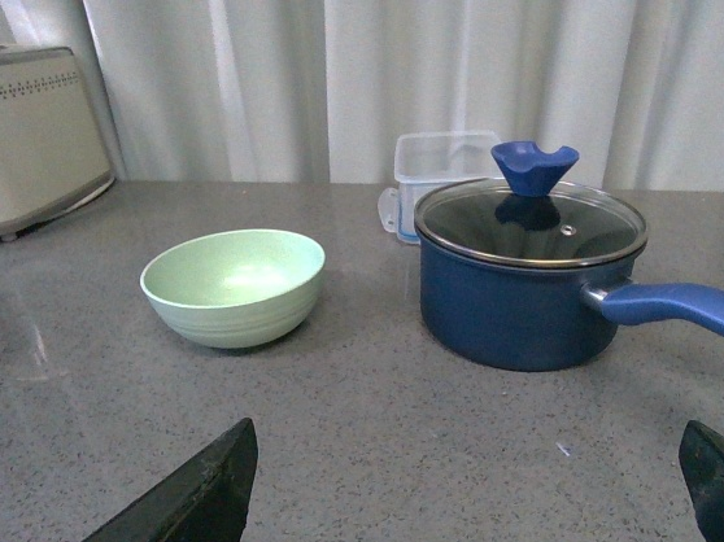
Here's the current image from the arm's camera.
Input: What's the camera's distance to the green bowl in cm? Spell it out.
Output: forty-four centimetres
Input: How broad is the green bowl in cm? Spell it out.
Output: twelve centimetres
